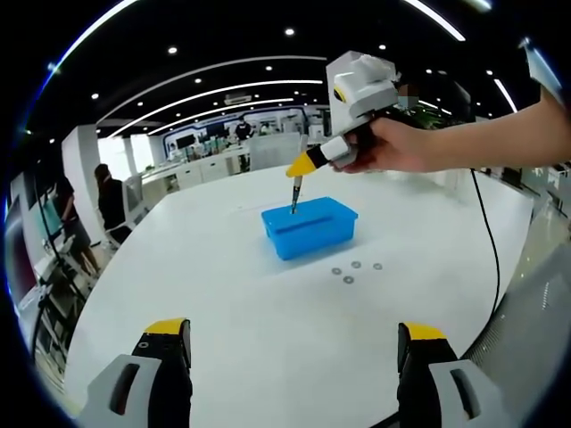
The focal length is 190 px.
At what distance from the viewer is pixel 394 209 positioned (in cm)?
48.2

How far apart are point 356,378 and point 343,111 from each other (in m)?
3.721

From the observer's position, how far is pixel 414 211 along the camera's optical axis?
0.457m

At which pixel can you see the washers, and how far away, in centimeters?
(356, 266), 30.9 centimeters

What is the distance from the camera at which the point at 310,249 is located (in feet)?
1.140

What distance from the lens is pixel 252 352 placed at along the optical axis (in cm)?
19.2

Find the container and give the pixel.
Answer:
[310, 227]

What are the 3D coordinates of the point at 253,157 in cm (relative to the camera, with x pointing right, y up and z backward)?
(-38.3, 67.2, -160.6)

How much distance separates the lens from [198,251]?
1.285 feet

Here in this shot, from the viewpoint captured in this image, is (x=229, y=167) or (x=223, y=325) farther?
(x=229, y=167)

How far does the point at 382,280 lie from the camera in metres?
0.272

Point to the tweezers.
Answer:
(294, 191)

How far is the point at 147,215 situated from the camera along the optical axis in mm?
674

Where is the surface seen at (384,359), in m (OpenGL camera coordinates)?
(0.102, -0.148, -0.162)

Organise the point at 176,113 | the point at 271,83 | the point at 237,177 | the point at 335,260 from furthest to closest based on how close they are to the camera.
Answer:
the point at 176,113 > the point at 271,83 > the point at 237,177 > the point at 335,260

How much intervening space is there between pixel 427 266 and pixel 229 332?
1.123 feet

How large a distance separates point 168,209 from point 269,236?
1.928 ft

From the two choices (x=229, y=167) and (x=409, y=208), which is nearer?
(x=409, y=208)

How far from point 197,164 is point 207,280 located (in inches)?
100.59

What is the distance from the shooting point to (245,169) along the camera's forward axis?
3529 millimetres
